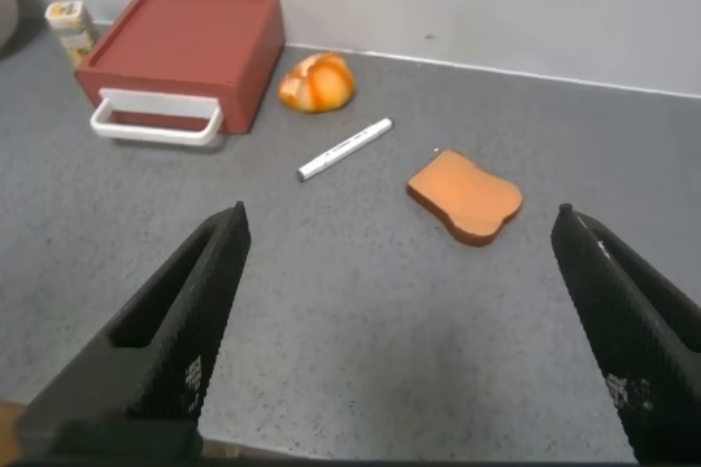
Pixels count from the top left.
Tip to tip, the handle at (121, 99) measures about 15.4 cm.
